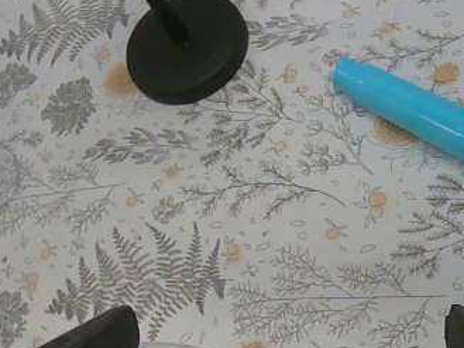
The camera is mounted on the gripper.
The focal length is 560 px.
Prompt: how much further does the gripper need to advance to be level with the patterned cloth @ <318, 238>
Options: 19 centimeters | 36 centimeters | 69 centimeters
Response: 19 centimeters

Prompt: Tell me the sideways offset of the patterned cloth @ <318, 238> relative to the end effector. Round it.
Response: 2 centimeters to the right.

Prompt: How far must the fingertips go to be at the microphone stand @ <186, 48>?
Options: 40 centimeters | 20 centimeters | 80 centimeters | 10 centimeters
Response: 40 centimeters

